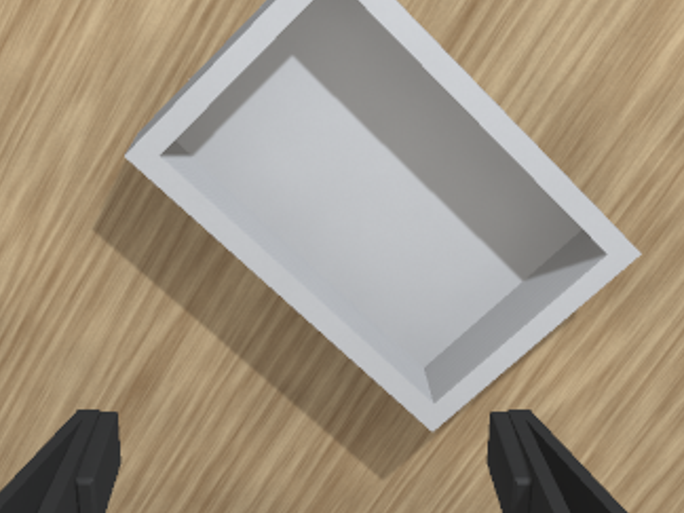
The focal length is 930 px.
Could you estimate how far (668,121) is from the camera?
0.729 ft

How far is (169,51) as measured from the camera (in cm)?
20.9

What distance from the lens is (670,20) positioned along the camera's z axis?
0.698 ft

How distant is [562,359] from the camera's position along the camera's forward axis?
0.805 ft

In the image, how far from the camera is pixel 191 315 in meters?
0.235

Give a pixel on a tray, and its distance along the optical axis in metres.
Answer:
[378,188], 0.222 metres

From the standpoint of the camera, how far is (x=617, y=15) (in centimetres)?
21.2

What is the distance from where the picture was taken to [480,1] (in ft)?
0.685
